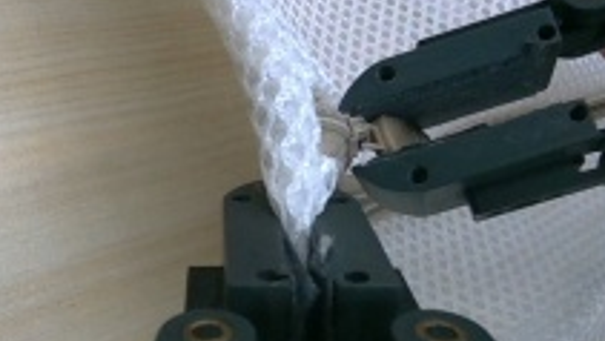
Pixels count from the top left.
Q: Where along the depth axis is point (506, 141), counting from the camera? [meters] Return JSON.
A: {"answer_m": 0.117}
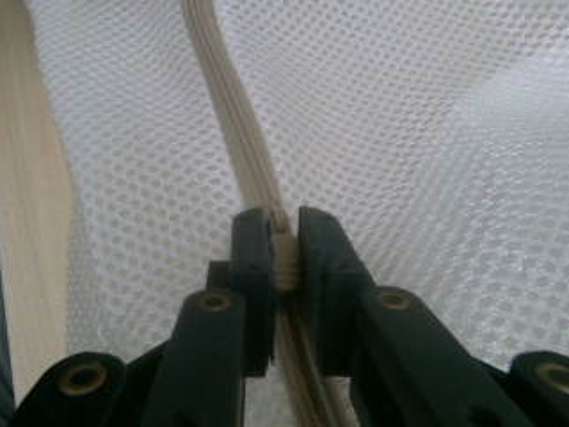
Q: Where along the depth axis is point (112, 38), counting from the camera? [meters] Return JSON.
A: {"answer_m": 0.153}
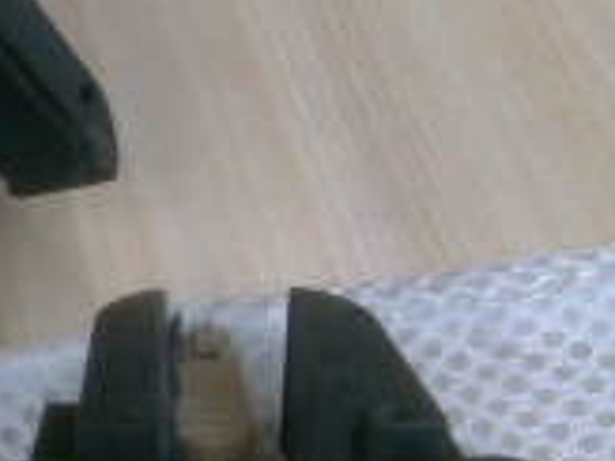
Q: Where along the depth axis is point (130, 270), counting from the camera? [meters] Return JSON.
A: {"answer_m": 0.128}
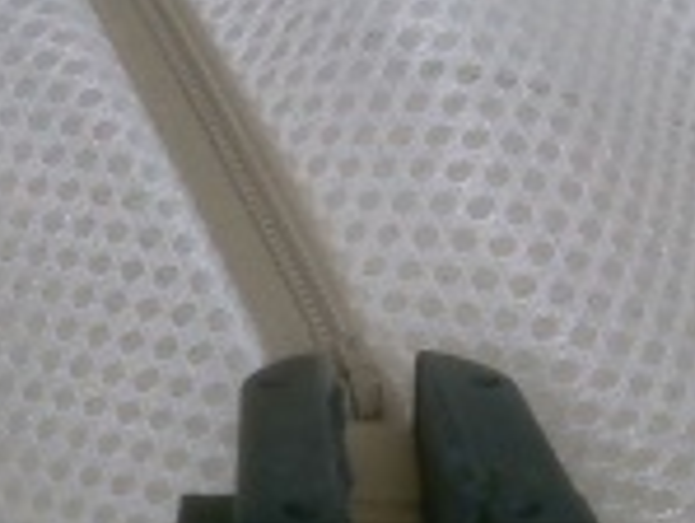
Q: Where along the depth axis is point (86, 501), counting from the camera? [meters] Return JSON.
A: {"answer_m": 0.107}
